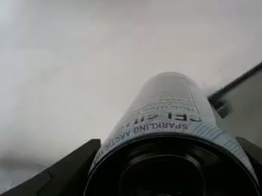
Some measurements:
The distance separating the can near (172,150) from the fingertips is 0.041 metres.
